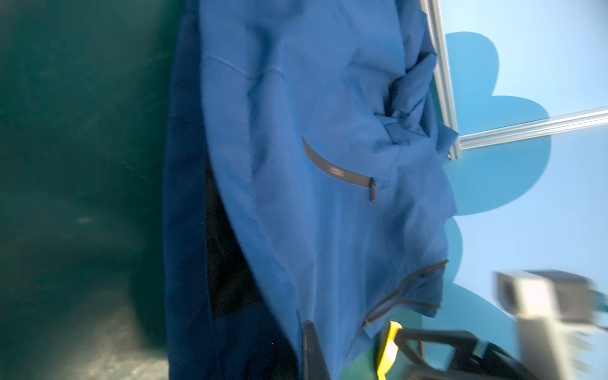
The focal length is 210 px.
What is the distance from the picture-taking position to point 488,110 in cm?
64.5

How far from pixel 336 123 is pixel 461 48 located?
551 millimetres

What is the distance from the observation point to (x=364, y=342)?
263mm

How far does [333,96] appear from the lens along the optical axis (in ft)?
0.658

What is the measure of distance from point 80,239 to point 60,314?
31 millimetres

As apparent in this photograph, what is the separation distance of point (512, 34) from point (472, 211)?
438mm

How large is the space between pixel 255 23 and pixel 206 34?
2.9 cm

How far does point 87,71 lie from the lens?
0.334ft

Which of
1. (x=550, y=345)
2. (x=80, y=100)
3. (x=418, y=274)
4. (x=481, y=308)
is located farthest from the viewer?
(x=481, y=308)

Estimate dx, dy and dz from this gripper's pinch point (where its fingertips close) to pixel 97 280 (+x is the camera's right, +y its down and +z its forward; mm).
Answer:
(-98, -19, 9)

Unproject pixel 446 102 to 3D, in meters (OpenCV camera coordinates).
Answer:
(0.418, -0.283, 0.606)

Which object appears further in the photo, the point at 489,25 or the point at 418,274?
the point at 489,25

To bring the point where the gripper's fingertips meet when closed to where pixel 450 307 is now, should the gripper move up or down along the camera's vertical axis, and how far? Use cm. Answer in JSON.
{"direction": "down", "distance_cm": 23.3}

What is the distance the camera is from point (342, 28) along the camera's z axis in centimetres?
18.6

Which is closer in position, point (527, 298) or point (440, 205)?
point (527, 298)

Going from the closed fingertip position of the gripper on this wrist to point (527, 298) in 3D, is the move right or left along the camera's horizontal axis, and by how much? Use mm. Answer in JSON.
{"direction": "right", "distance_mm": 175}

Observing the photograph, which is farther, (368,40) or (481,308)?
(481,308)

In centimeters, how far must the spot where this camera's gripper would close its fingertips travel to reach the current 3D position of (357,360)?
27.4

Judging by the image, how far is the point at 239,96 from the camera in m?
0.115

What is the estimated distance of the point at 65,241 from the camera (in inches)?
3.76

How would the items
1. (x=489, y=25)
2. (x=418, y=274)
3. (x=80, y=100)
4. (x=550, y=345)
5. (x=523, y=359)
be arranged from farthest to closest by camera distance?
(x=489, y=25), (x=418, y=274), (x=523, y=359), (x=550, y=345), (x=80, y=100)

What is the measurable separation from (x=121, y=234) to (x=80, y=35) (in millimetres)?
90

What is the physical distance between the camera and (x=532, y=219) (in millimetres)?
600

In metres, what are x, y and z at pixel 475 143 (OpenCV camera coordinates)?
(0.599, -0.209, 0.724)

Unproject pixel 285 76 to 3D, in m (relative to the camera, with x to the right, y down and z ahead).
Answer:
(-0.009, -0.076, 0.131)

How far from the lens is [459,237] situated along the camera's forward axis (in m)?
0.691

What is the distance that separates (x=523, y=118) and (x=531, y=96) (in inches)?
3.29
